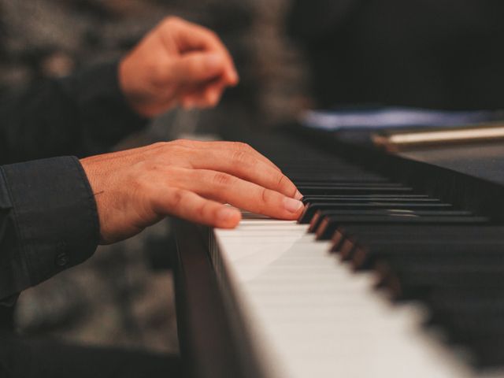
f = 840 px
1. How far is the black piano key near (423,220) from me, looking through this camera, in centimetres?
Approximately 46.8 cm.
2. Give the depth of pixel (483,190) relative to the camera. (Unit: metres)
Approximately 0.477 m.
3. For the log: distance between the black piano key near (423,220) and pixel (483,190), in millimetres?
About 41 mm apart.
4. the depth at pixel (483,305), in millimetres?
379 mm.
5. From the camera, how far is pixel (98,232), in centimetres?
It's roughly 51.6 cm from the lens.
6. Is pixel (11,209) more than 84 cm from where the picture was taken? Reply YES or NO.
NO
